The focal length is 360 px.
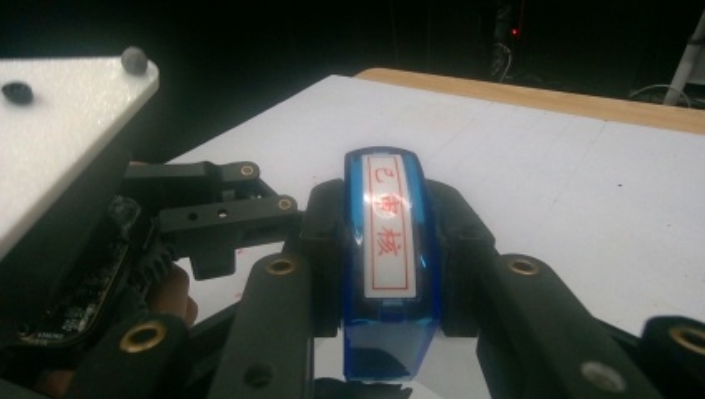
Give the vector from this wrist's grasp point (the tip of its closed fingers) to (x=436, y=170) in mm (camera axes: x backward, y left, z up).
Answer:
(-232, -72, 34)

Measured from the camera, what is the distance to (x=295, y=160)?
39.8 cm

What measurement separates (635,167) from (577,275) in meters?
0.14

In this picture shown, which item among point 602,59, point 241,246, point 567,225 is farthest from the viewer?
point 602,59

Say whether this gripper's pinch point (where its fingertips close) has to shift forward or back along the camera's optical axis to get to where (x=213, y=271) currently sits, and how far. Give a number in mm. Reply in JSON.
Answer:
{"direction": "forward", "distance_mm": 34}

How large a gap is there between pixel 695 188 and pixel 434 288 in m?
0.31

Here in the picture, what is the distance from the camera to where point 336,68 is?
1191 millimetres

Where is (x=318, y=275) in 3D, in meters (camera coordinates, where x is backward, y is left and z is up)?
(-0.078, 0.007, -0.016)

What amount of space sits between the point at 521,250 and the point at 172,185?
0.738 ft

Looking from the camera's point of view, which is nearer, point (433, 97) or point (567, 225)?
point (567, 225)

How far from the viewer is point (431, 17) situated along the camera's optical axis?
1.37m

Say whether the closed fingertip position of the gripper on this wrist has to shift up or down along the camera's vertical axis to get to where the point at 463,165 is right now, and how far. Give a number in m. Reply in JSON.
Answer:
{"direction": "up", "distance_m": 0.039}

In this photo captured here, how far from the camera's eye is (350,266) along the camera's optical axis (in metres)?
0.08

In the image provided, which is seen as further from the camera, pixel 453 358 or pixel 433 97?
pixel 433 97

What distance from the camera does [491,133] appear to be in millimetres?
381

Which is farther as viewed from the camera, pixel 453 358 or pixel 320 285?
pixel 453 358

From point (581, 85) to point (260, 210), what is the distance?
186.6 cm

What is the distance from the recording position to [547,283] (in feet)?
0.22

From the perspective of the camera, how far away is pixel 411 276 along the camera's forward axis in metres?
0.08

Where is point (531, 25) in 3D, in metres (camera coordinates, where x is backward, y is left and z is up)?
(-1.647, -0.824, 0.797)

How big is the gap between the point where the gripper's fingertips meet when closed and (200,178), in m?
0.07

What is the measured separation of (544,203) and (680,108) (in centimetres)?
26.1

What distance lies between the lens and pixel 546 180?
0.31 meters

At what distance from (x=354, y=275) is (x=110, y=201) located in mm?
90

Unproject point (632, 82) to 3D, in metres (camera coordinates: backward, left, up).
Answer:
(-1.417, -1.111, 0.463)

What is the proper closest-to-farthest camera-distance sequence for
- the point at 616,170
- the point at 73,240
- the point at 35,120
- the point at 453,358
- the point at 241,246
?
1. the point at 35,120
2. the point at 73,240
3. the point at 241,246
4. the point at 453,358
5. the point at 616,170

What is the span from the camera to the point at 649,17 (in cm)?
128.6
